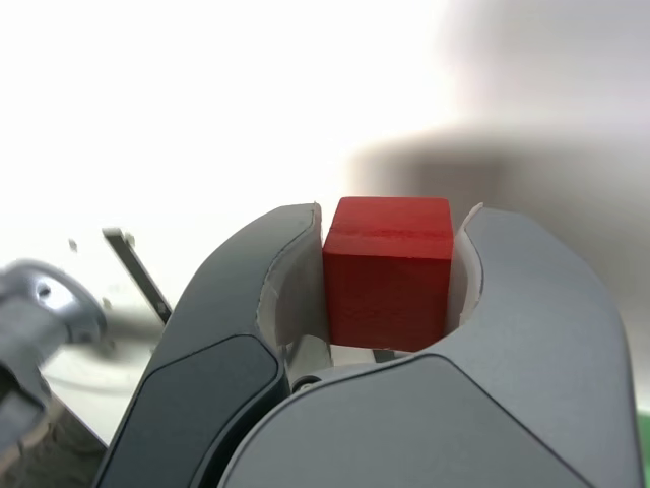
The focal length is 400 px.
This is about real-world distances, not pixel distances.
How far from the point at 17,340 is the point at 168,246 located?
161mm

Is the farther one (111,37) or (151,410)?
(111,37)

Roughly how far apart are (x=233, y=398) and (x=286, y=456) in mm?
16

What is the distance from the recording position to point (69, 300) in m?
0.354

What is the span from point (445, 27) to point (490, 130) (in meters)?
0.051

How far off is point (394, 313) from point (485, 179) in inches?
4.71

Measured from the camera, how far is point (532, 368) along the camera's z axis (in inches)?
2.31

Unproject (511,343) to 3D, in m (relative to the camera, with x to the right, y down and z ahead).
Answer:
(0.030, 0.016, 0.063)

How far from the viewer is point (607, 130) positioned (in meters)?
0.173

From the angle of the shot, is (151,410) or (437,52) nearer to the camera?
(151,410)

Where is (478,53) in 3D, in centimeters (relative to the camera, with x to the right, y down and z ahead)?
(6.7, -8.2, 16.9)

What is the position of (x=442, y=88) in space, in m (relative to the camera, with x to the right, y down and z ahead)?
(0.055, -0.071, 0.181)

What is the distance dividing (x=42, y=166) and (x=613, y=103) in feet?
1.128

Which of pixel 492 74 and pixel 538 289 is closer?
pixel 538 289

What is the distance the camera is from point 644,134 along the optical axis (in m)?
0.171

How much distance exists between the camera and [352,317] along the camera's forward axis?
11.8cm

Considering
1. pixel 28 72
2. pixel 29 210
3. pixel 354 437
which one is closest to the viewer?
pixel 354 437

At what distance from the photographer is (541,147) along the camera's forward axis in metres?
0.185

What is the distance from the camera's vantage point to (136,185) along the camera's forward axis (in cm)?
26.7

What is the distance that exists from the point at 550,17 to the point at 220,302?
0.167m

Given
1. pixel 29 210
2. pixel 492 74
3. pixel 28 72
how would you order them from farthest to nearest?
pixel 29 210
pixel 28 72
pixel 492 74

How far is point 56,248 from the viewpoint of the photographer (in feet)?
1.101

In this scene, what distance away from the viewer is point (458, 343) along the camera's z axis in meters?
0.064
